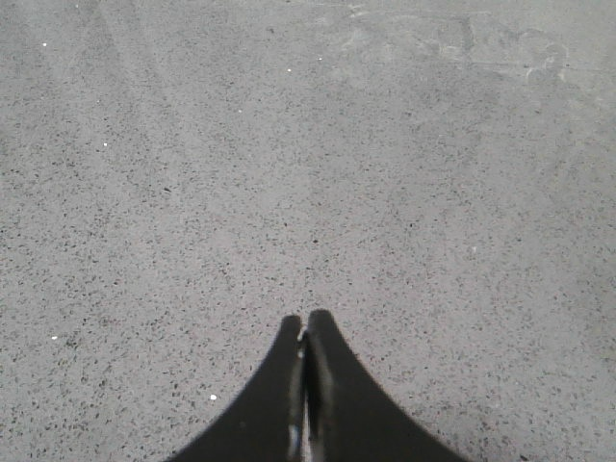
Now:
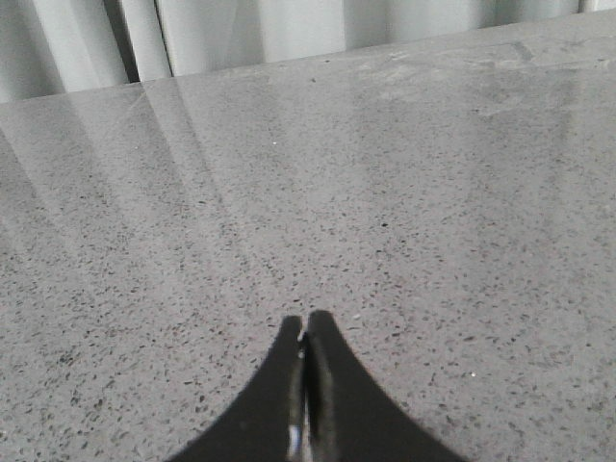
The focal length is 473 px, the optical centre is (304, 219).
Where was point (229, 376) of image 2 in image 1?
[194, 370]
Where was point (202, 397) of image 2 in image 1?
[176, 385]
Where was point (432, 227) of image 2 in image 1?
[350, 249]
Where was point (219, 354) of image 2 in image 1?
[187, 351]
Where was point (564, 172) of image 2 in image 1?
[455, 207]
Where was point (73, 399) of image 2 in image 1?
[83, 379]
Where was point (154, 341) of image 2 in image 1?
[137, 334]
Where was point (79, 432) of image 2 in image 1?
[91, 405]
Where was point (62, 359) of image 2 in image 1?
[67, 343]
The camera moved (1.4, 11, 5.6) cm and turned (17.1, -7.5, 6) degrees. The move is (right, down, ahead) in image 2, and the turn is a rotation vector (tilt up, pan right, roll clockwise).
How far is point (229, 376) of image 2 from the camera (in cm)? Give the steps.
Same point in image 1: (194, 370)
Lens distortion: small
With the camera's turn undone = (194, 370) rotated by (-17.1, 7.5, -6) degrees = (272, 552)
Parallax in y = 552 − 376 = 176 px
Pixels from centre = 552 − 219 = 333 px
Depth = (focal length × move down − pixels from centre × move ahead) / parallax = (473 × 11 − 333 × 5.6) / 176 = (5203 − 1864.8) / 176 = 3338.2 / 176 = 19.0 cm
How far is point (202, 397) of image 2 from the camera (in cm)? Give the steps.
Same point in image 1: (176, 385)
Lens distortion: small
With the camera's turn undone = (176, 385) rotated by (-17.1, 7.5, -6) degrees = (253, 573)
Parallax in y = 573 − 397 = 176 px
Pixels from centre = 573 − 219 = 354 px
Depth = (focal length × move down − pixels from centre × move ahead) / parallax = (473 × 11 − 354 × 5.6) / 176 = (5203 − 1982.4) / 176 = 3220.6 / 176 = 18.3 cm
